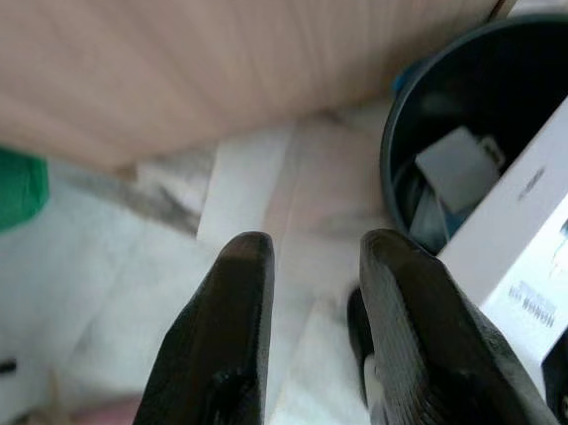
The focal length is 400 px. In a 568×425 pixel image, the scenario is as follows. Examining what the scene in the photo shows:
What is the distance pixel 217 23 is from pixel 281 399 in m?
0.560

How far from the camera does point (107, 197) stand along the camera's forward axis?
77.0 cm

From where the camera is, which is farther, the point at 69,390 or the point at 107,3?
the point at 69,390

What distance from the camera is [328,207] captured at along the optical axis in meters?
0.684

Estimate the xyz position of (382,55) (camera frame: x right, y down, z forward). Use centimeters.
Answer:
(12.6, -20.1, 51.3)

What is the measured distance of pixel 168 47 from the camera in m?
0.382

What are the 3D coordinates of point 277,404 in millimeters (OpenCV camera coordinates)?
(-11, 314, 651)

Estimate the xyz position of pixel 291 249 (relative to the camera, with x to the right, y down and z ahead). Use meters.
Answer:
(0.012, 0.063, 0.686)

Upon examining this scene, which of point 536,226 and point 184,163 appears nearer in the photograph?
point 536,226

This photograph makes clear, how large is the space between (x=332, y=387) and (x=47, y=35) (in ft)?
1.948

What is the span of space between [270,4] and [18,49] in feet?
0.699

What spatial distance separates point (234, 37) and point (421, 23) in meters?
0.216

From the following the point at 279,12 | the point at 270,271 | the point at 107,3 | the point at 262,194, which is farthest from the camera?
the point at 262,194

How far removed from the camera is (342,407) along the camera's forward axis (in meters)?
0.634

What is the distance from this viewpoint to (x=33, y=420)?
1.867ft

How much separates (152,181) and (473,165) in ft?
1.804

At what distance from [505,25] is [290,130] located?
1.237 ft

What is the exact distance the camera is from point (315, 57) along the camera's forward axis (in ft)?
1.575

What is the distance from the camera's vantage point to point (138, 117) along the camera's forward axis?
0.517 metres

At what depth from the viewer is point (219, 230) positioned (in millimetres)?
712

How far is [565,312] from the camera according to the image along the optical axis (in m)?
0.328

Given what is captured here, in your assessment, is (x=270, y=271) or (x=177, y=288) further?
(x=177, y=288)

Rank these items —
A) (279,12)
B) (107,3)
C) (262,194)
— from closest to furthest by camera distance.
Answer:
(107,3) < (279,12) < (262,194)
